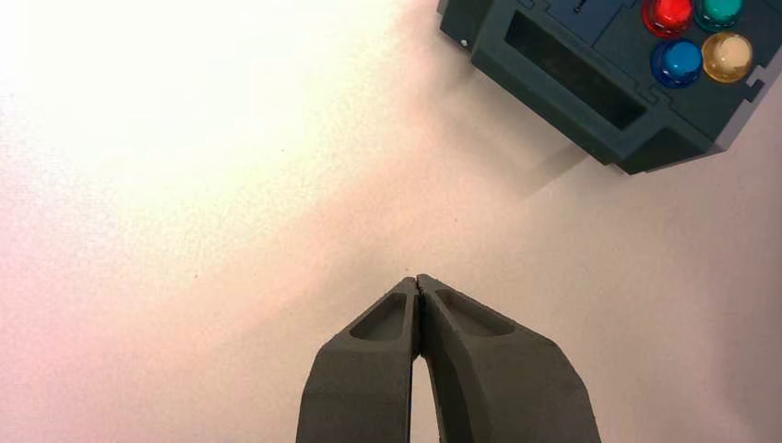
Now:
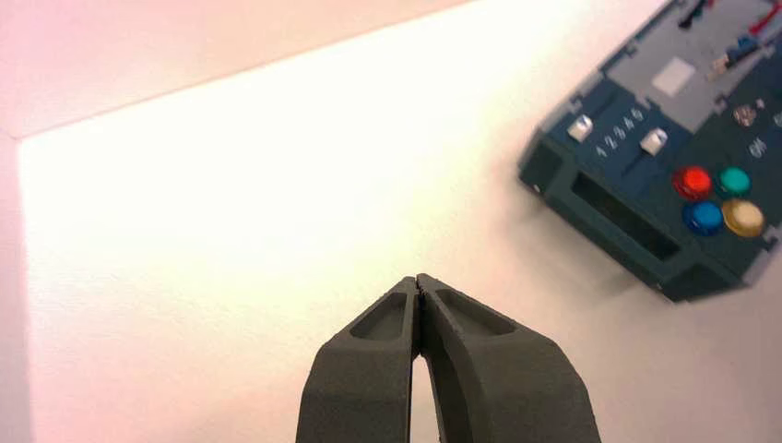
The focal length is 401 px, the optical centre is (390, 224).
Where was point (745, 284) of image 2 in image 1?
[718, 148]
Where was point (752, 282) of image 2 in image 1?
[726, 145]
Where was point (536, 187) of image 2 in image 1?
[463, 42]
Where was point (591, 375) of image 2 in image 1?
[534, 269]
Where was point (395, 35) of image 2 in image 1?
out of view
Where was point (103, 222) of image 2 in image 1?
out of view
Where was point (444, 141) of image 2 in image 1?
out of view
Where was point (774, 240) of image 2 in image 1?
[759, 83]
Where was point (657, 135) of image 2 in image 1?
out of view
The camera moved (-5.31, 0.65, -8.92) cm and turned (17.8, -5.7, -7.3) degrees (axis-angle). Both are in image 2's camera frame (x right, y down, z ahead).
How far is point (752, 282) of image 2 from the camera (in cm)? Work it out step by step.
Match in image 1: (726, 145)
Lens distortion: small
With the camera's turn undone = (726, 145) rotated by (-17.8, 5.7, 7.3) degrees = (802, 320)
Disparity in x = 802 - 752 = 50 px
Pixels from centre = 802 - 390 = 412 px
Depth = (focal length * move right - pixels from centre * move ahead) / disparity = (401 * (-5.31) - 412 * (-8.92)) / 50 = (-2129.31 - (-3675.04)) / 50 = 1545.73 / 50 = 30.9 cm
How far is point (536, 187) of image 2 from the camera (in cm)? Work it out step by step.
Match in image 1: (463, 42)
Lens distortion: small
With the camera's turn undone = (463, 42) rotated by (-17.8, 5.7, 7.3) degrees = (511, 187)
Disparity in x = 511 - 536 = -25 px
Pixels from centre = 511 - 390 = 121 px
Depth = (focal length * move right - pixels from centre * move ahead) / disparity = (401 * (-5.31) - 121 * (-8.92)) / (-25) = (-2129.31 - (-1079.32)) / (-25) = -1049.99 / (-25) = 42.0 cm
